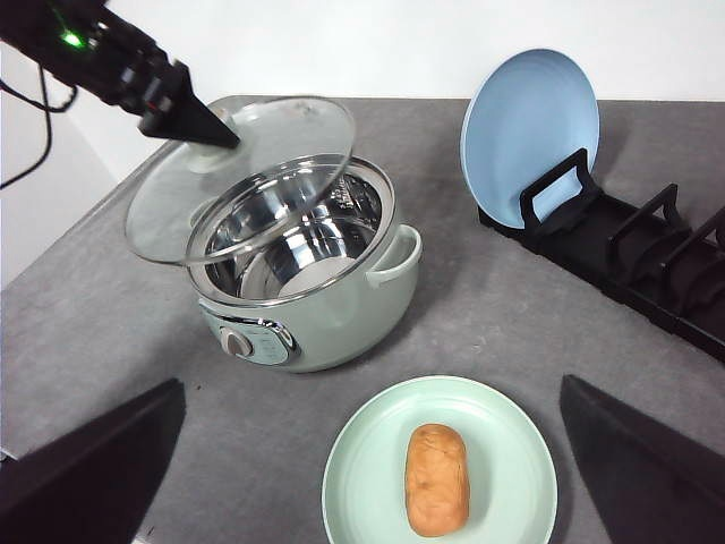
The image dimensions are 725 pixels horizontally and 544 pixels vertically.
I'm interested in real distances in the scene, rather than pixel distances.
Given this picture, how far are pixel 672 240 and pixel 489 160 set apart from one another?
212mm

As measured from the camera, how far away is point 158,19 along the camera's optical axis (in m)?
1.085

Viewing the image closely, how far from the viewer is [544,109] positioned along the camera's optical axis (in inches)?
24.02

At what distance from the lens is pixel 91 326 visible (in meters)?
0.728

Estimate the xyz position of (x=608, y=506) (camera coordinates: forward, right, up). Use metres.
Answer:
(0.095, 0.044, -0.044)

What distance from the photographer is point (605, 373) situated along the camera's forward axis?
1.614 feet

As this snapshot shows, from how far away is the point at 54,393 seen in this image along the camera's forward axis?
0.658m

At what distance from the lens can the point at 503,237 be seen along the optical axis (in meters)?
0.646

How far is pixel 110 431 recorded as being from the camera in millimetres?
95

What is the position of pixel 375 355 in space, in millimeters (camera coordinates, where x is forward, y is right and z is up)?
(572, 3, -95)

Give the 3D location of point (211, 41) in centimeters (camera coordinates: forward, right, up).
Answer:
(106.4, -33.3, 47.4)

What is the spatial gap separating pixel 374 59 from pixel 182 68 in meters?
0.534

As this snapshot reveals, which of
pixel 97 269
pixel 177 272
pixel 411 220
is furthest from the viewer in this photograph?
pixel 97 269

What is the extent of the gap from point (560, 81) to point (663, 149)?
193 millimetres

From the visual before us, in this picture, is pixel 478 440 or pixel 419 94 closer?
pixel 478 440

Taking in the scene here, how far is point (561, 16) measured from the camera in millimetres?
737

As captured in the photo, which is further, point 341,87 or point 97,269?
point 341,87

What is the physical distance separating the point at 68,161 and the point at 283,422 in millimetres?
1353

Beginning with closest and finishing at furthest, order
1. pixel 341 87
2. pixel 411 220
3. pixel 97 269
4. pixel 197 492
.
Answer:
1. pixel 197 492
2. pixel 411 220
3. pixel 97 269
4. pixel 341 87

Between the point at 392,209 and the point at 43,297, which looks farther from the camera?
the point at 43,297

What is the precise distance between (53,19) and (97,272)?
0.502 meters

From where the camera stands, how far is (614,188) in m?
0.652
